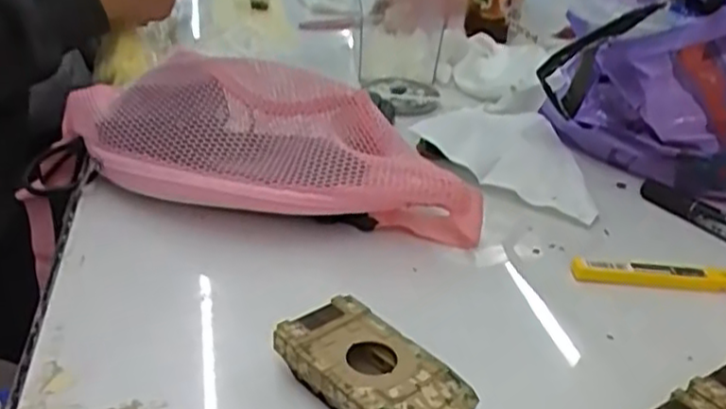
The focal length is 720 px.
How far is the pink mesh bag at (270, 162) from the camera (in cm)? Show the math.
Endpoints: (61, 125), (479, 191)
Actual span ≈ 29.1 cm
Apparent span = √((479 - 61)² + (191 - 125)²) = 423 px
Distance = focal length · actual span / apparent span = 720 · 29.1 / 423 = 49.5 cm
